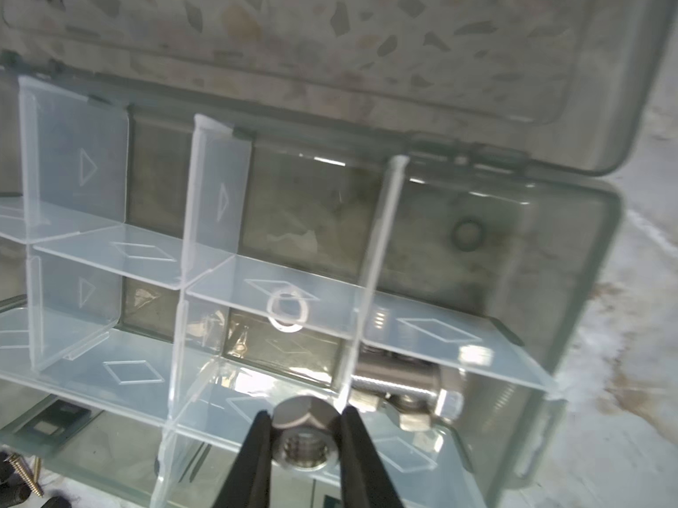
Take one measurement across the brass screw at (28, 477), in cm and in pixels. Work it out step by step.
Real size ≈ 4.2 cm
Endpoints: (11, 455), (42, 495)
Apparent size = sqrt((42 - 11)^2 + (495 - 455)^2) = 51 px
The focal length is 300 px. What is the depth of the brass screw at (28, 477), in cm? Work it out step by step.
Depth = focal length * real size / apparent size = 300 * 4.2 / 51 = 24.7 cm
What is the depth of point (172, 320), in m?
0.191
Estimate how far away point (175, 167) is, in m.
0.169
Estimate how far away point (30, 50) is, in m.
0.171
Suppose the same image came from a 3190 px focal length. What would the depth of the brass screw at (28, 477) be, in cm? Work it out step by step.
Depth = focal length * real size / apparent size = 3190 * 4.2 / 51 = 262.7 cm
